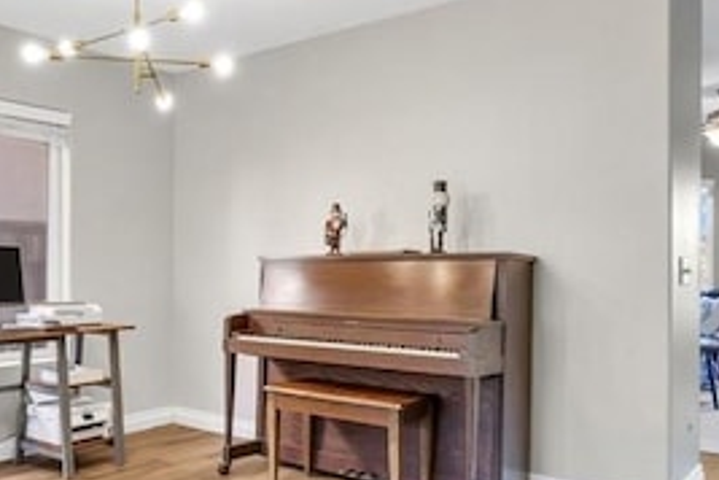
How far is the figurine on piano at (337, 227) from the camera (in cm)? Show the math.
Endpoints: (340, 203), (328, 254)
Actual span ≈ 29.8 cm
Apparent span = √((340 - 328)² + (254 - 203)²) = 52 px
Focal length ≈ 750 px
Distance from the camera = focal length × actual span / apparent span = 750 × 29.8 / 52 = 429.8 cm
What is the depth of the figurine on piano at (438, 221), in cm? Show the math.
Endpoints: (440, 179), (436, 253)
Actual span ≈ 38.6 cm
Apparent span = √((440 - 436)² + (253 - 179)²) = 74 px
Distance from the camera = focal length × actual span / apparent span = 750 × 38.6 / 74 = 391.2 cm
